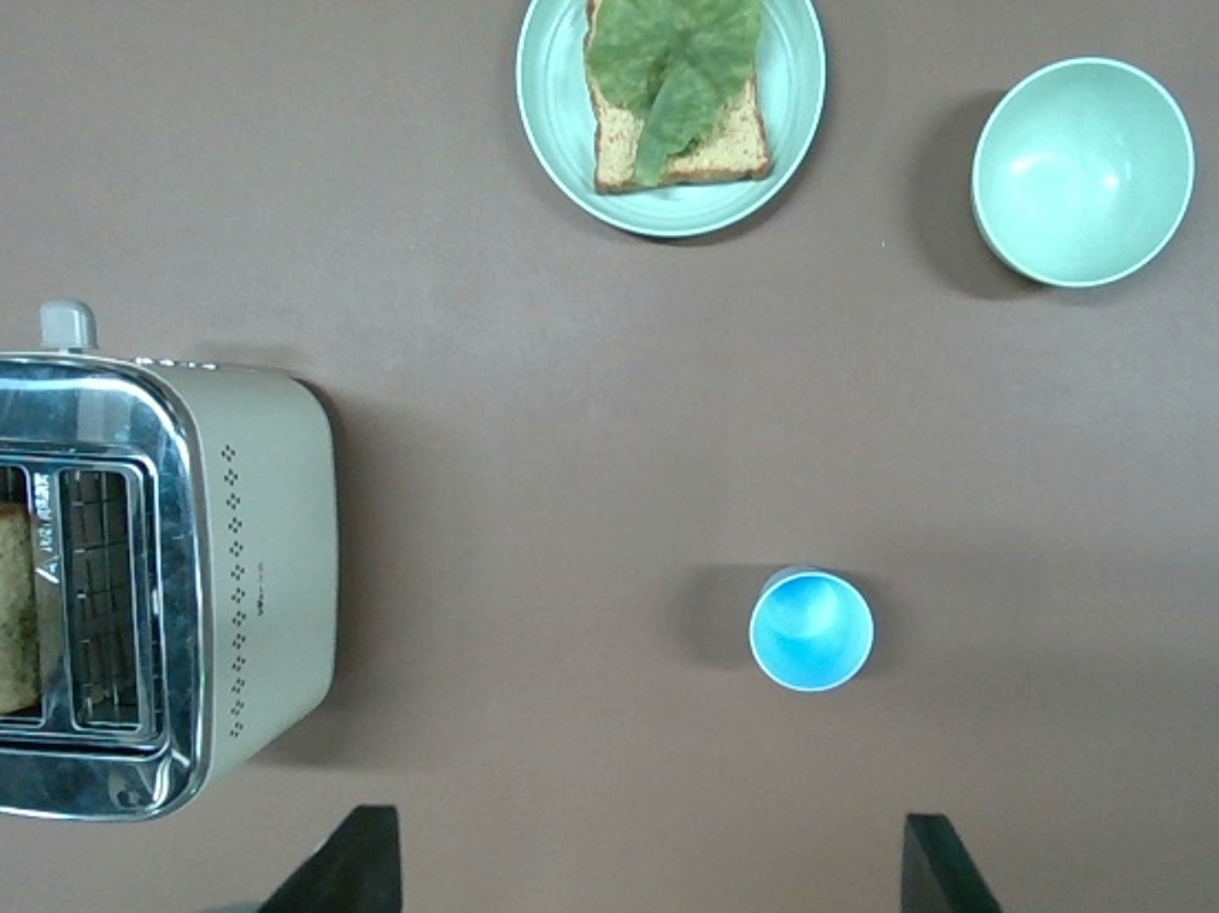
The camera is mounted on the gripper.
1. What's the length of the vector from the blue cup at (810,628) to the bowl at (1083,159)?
~36 centimeters
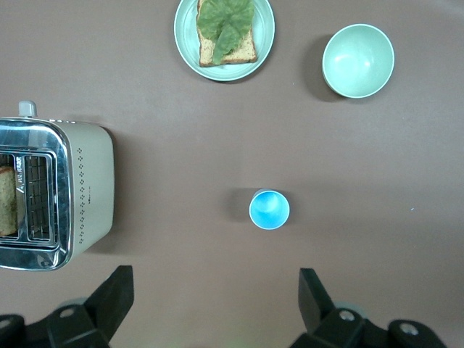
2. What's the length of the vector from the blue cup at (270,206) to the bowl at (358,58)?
~35 centimeters
